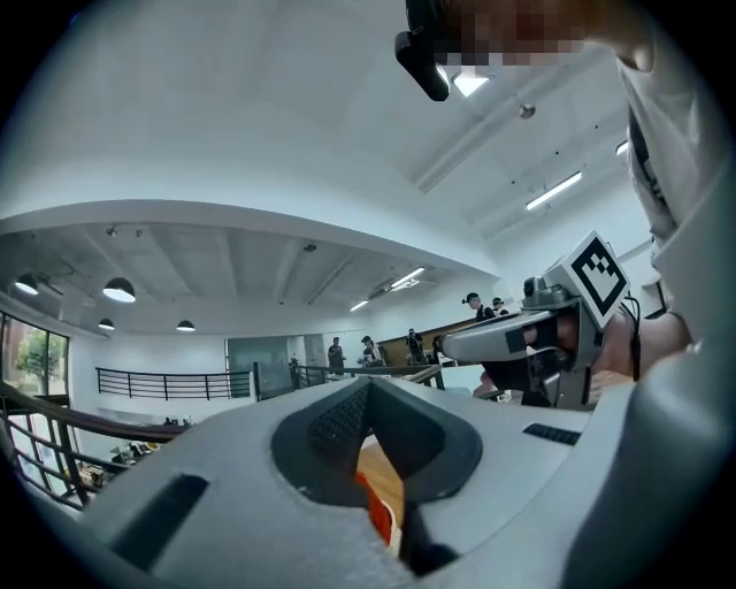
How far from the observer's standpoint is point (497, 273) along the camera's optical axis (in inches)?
142.27

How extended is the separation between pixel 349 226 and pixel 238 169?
97.5 cm

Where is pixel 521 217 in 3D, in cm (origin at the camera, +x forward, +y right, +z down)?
(336.4, 391.5, -187.5)

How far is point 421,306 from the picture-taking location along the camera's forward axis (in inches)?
232.33

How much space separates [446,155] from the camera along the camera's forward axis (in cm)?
200.1

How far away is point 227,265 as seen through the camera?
3.673 meters

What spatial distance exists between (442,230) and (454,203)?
46.49 inches

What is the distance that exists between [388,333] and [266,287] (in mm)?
4742

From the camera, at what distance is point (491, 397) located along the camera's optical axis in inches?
41.41

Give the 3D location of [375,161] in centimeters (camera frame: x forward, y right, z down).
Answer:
(211.0, 11.6, -182.8)

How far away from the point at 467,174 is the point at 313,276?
181.30 inches

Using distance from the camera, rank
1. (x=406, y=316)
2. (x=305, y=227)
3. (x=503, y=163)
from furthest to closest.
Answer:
1. (x=406, y=316)
2. (x=503, y=163)
3. (x=305, y=227)

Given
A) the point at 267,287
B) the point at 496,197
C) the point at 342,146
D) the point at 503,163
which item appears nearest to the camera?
the point at 342,146

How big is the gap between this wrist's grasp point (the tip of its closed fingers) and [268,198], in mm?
1332

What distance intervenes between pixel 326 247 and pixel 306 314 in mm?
3684

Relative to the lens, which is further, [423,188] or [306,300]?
[306,300]

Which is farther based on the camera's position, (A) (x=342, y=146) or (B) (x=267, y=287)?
(B) (x=267, y=287)

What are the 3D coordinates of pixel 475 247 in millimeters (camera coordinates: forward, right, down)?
(3250, 2267, -919)

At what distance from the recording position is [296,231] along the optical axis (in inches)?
47.96

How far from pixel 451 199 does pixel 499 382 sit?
372.1 centimetres

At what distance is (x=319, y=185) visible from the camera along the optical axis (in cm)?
135.8

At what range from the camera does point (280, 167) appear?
1193mm

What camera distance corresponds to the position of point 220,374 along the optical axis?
14.231 feet

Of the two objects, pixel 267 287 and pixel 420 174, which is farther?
pixel 267 287

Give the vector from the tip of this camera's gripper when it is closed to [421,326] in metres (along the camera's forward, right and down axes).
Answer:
(5.719, 1.874, 1.144)

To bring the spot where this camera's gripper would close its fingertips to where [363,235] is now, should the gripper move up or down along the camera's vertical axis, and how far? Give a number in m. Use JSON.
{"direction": "up", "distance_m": 0.531}

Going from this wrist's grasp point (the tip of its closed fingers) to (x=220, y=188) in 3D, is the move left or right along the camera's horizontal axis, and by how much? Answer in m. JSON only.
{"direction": "left", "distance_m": 0.967}
